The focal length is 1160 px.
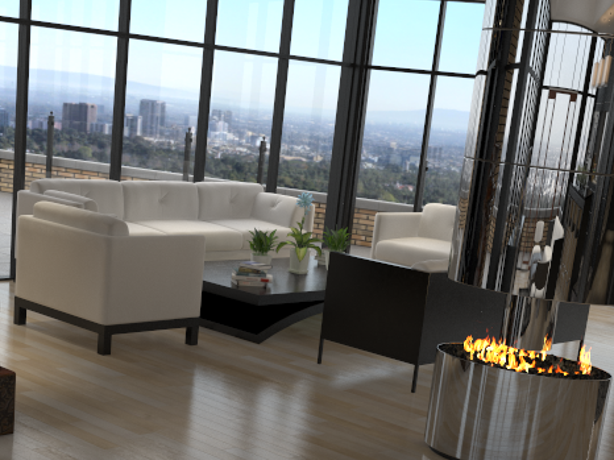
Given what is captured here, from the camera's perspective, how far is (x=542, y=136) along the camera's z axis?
5472 millimetres

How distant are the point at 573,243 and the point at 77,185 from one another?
5188mm

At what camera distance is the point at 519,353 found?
564 centimetres

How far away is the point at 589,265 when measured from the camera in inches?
215

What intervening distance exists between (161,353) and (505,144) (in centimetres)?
292

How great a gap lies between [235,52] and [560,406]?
21.0ft

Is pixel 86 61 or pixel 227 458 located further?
pixel 86 61

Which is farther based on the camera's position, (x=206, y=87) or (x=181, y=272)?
(x=206, y=87)

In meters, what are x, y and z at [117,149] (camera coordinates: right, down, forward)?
(-1.63, -0.68, 10.24)

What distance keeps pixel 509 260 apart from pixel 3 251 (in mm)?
5267

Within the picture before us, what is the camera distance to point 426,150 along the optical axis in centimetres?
1224

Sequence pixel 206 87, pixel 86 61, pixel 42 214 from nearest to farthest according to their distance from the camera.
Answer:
pixel 42 214 → pixel 86 61 → pixel 206 87

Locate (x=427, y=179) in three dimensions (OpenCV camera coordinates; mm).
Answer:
(1234, -494, 12256)

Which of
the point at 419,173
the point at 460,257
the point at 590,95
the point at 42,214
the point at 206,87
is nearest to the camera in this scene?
the point at 590,95

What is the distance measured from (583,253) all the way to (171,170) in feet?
19.4

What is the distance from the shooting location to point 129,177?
10.4 metres

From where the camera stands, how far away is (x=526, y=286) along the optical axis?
5.53m

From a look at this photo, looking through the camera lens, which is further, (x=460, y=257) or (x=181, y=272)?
(x=181, y=272)

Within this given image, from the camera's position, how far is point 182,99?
35.3 ft

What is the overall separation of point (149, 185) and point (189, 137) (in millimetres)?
882

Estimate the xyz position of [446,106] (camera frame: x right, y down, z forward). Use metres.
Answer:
(1.39, -1.22, 12.14)

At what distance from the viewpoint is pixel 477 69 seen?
5.78m

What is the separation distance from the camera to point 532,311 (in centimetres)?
569
